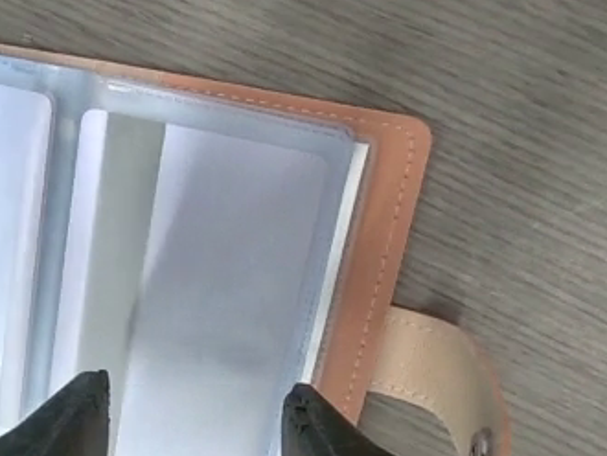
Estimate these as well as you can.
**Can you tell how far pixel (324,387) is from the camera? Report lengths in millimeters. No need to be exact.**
About 170 mm

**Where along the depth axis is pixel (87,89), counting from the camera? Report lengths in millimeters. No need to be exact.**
About 156 mm

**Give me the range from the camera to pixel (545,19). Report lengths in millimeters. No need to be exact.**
About 151 mm

